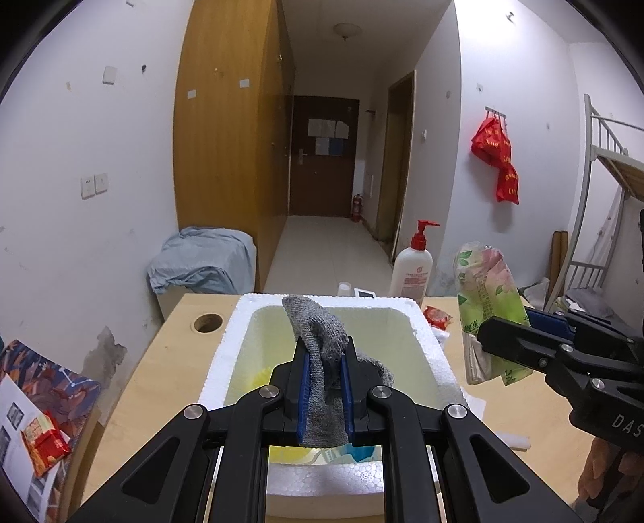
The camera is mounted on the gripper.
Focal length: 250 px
Is it more than 9 m from the camera to the surface at (312,209)? Return a boolean.
False
Does the gap between the lens and the surface at (144,371) exceed 0.5 m? Return a boolean.
False
Distance of the surface at (316,159) from camera < 2.2 m? Return a boolean.
False
what depth is the surface at (215,436) at
Answer in meters.
Close to 0.06 m.
Please report how much more distance separates the camera from the surface at (283,84) than from the surface at (458,236). Answer in meters.
Estimated 0.49 m.
How far into the scene is the surface at (312,266), counting from the camera (meters)?
It's roughly 2.42 m from the lens.
